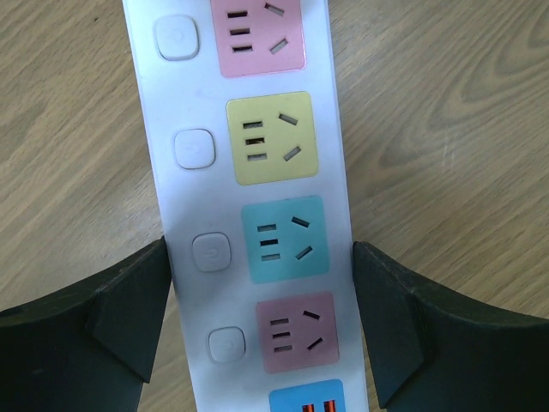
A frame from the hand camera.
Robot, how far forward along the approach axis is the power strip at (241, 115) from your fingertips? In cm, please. about 2.4 cm
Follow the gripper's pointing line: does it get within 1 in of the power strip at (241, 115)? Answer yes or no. no
